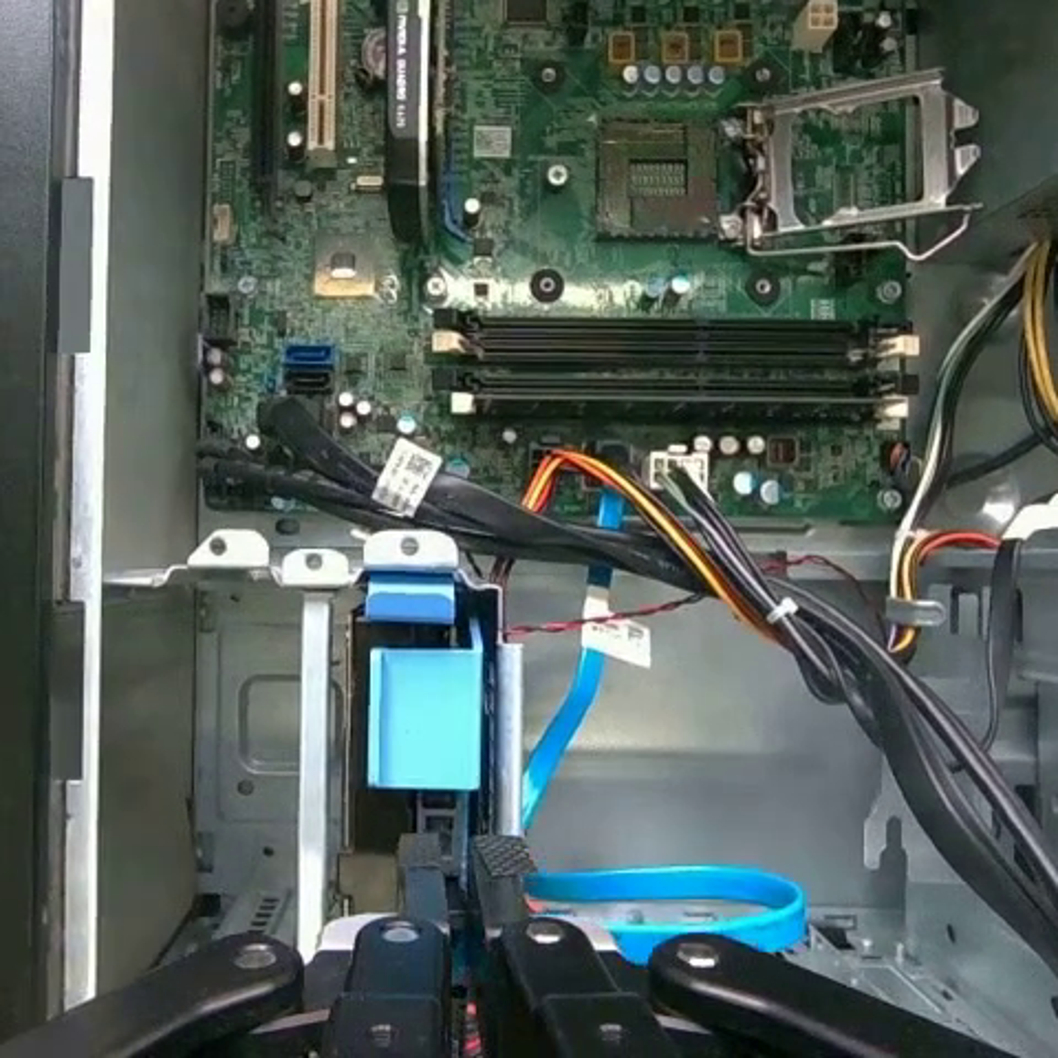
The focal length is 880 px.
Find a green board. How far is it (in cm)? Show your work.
Pixel: (510, 126)
Edge pixels: (209, 241), (903, 264)
Size in the image = √((903 - 209)² + (264 - 241)²) = 694 px
Real size ≈ 24.0 cm
Distance = focal length · real size / size in the image = 880 · 24.0 / 694 = 30.4 cm
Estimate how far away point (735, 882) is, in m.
0.181
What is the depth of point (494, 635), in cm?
17.5
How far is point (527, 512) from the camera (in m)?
0.235
